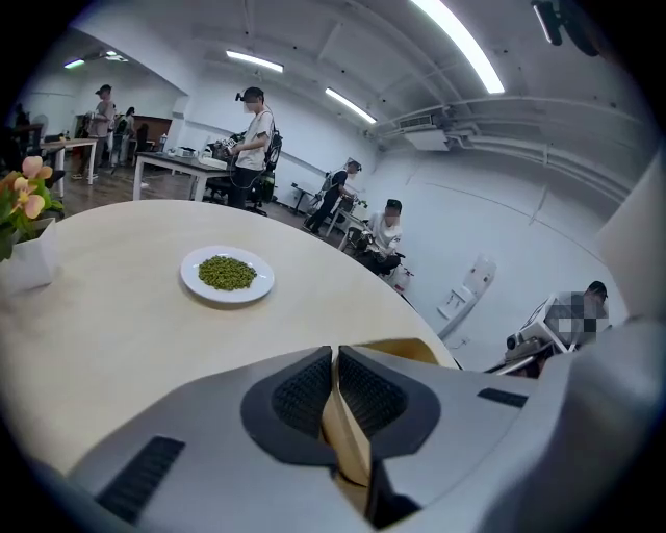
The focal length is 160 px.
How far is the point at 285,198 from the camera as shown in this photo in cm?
406.4

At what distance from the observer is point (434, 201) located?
7.871 ft

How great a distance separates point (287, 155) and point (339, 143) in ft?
4.784

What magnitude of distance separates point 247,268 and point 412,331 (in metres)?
0.409

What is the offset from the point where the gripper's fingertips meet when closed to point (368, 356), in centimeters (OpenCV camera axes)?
(1.6, 0.3, -1.9)

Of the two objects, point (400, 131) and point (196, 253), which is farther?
point (400, 131)

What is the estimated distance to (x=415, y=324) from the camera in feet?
1.334

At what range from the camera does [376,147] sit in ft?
12.796

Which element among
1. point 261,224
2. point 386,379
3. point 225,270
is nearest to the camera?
point 386,379

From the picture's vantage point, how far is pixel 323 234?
11.679 ft

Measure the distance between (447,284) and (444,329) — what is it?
23.81 inches

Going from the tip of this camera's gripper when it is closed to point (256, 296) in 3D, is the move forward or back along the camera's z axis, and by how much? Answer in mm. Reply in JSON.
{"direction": "forward", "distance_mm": 113}

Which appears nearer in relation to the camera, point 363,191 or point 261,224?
point 261,224

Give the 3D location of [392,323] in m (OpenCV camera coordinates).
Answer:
(0.148, 0.135, 0.357)

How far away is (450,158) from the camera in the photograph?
2213mm

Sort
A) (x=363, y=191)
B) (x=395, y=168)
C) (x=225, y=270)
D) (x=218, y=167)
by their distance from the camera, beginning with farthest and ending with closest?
(x=363, y=191) → (x=395, y=168) → (x=218, y=167) → (x=225, y=270)

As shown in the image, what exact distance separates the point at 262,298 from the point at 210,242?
0.190m

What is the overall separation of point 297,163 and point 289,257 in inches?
171.46

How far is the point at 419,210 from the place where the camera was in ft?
8.614

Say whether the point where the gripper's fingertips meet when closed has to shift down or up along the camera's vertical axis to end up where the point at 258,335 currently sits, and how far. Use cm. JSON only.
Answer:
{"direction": "down", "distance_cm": 3.3}

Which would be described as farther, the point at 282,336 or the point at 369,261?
the point at 369,261

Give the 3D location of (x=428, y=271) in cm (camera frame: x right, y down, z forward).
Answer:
(147.0, 4.8, 218.0)

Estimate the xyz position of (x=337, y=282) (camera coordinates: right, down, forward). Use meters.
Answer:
(0.015, 0.038, 0.403)

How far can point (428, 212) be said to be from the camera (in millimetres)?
2463

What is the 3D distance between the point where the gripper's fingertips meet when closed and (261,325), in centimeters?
13.7

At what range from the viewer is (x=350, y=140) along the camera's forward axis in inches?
143.39

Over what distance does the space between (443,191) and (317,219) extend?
248.3cm
